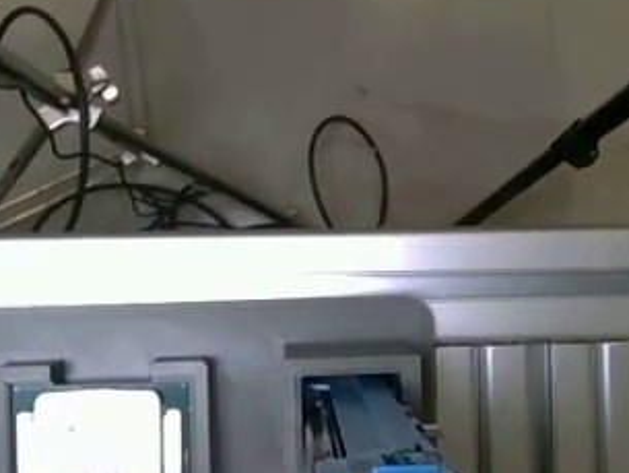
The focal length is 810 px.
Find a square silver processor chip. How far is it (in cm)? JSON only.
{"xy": [102, 455], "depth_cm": 24.3}
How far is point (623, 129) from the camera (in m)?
1.123
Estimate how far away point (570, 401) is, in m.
0.271
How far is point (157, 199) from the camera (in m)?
1.006
